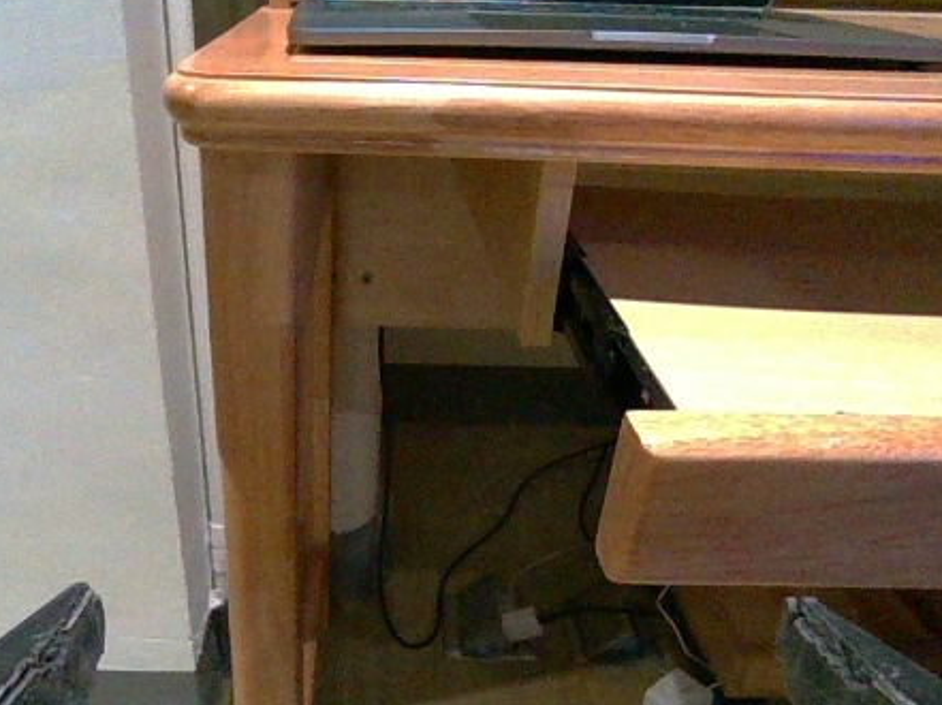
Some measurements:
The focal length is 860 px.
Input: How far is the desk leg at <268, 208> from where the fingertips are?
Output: 10.4 inches.
